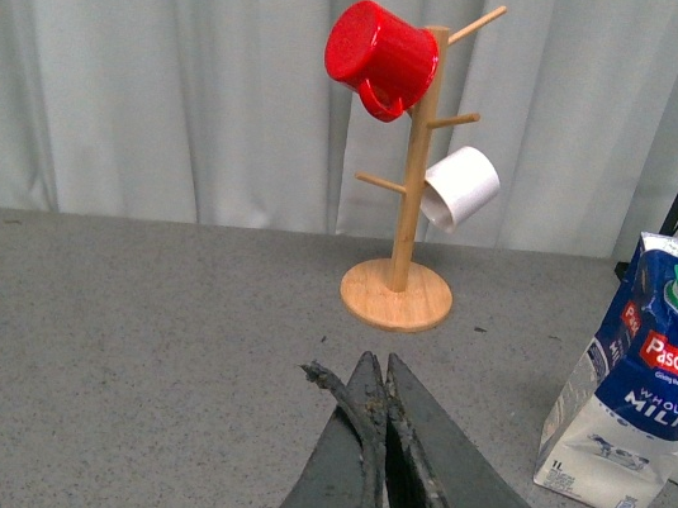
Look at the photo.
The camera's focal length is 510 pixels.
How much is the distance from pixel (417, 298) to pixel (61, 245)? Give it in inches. 18.1 in
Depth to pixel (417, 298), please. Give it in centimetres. 58.2 cm
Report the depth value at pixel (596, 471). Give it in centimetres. 36.1 cm
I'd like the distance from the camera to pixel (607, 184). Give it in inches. 26.3 in
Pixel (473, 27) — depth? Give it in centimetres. 46.4 cm
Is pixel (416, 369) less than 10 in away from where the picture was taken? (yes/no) No
